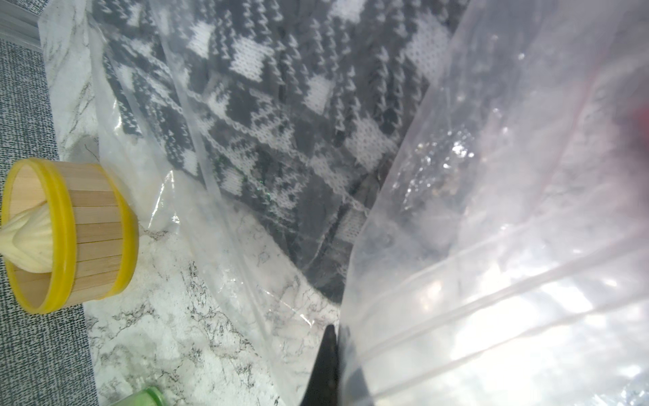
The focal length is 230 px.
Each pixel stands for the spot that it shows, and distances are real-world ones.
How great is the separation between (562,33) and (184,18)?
0.20 meters

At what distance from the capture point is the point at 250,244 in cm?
19.6

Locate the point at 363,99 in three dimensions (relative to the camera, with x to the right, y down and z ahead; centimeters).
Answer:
(1.8, -4.9, 11.5)

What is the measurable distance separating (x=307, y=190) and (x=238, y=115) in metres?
0.07

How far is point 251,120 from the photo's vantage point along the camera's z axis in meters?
0.15

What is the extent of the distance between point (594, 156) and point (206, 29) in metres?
0.21

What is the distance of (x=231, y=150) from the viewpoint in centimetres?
16.9

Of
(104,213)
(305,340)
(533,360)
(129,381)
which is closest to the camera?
(533,360)

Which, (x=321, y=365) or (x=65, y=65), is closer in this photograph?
(x=321, y=365)

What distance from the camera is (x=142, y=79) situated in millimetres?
175

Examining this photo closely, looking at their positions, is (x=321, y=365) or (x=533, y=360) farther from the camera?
(x=533, y=360)

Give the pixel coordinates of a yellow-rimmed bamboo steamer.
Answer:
(69, 235)

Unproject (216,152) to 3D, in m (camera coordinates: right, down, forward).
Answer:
(-0.087, -0.037, 0.176)

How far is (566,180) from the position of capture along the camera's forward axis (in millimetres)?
109

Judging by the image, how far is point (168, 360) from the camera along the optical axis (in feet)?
0.83

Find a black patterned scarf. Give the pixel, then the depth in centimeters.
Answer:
(280, 106), 13.7 centimeters

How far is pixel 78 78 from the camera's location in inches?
12.65

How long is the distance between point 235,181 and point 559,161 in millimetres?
199

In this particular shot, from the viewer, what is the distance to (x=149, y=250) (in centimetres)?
26.1
